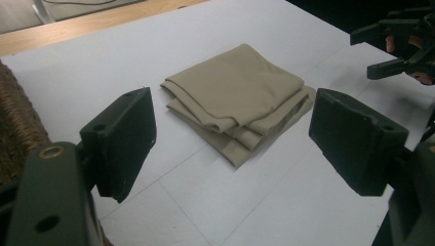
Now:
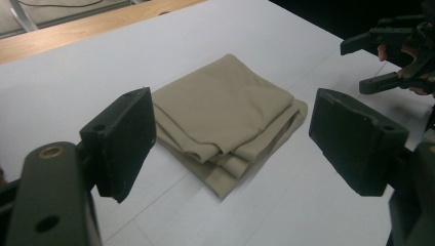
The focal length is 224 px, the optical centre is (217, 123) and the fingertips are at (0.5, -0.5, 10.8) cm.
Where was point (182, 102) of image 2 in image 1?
[201, 84]
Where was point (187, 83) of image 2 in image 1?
[205, 67]
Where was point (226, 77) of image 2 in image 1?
[241, 63]
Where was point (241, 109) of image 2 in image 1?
[255, 91]
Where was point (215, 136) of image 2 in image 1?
[231, 112]
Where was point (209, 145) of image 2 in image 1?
[227, 118]
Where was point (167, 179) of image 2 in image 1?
[188, 149]
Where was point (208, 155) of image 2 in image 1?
[226, 126]
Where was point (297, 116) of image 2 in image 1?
[306, 100]
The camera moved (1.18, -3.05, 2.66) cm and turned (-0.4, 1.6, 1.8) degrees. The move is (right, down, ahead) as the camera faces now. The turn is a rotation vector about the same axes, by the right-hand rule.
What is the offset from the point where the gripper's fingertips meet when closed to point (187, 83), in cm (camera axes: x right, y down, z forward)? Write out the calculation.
In image 1: (205, 67)
Lens distortion: small
With the camera's turn undone = (205, 67) rotated by (0.4, -1.6, -1.8) degrees = (197, 66)
Shift in y = 66 - 83 = -17 px
Pixels from centre = 66 - 123 = -57 px
Depth = (focal length × move down - pixels from centre × move ahead) / shift = (224 × (-3.05) - (-57) × 2.66) / (-17) = (-683.2 - (-151.62)) / (-17) = -531.58 / (-17) = 31.3 cm
Right of the camera = (x - centre x) × depth / focal length = (187 - 217) × 31.3 / 224 = -4.2 cm
Down from the camera = (y - centre y) × depth / focal length = (83 - 123) × 31.3 / 224 = -5.6 cm
Offset = (right, down, depth) - fingertips = (-4.2, -5.6, 31.3) - (0.5, -0.5, 10.8) = (-4.7, -5.1, 20.5) cm
If I closed now, would that point be between the fingertips? no
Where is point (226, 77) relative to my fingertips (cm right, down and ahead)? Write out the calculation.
In image 1: (241, 63)
Lens distortion: small
With the camera's turn undone = (241, 63) rotated by (0.4, -1.6, -1.8) degrees = (233, 61)
Shift in y = 61 - 77 = -16 px
Pixels from centre = 61 - 123 = -62 px
Depth = (focal length × move down - pixels from centre × move ahead) / shift = (224 × (-3.05) - (-62) × 2.66) / (-16) = (-683.2 - (-164.92)) / (-16) = -518.28 / (-16) = 32.4 cm
Right of the camera = (x - centre x) × depth / focal length = (226 - 217) × 32.4 / 224 = 1.3 cm
Down from the camera = (y - centre y) × depth / focal length = (77 - 123) × 32.4 / 224 = -6.7 cm
Offset = (right, down, depth) - fingertips = (1.3, -6.7, 32.4) - (0.5, -0.5, 10.8) = (0.8, -6.2, 21.6) cm
If I closed now, would that point be between the fingertips? no
